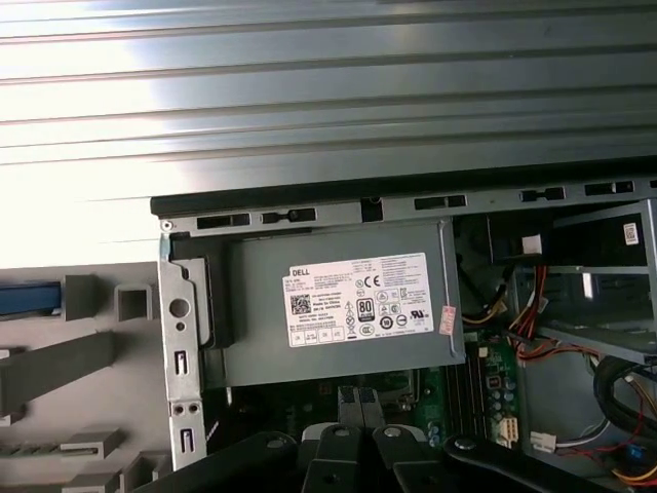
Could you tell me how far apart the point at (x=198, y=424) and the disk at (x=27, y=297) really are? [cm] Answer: approx. 18.9 cm
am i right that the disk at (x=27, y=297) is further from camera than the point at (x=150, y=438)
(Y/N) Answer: N
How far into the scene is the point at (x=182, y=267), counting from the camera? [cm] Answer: approx. 20.1 cm
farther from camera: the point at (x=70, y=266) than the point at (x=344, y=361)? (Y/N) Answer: Y
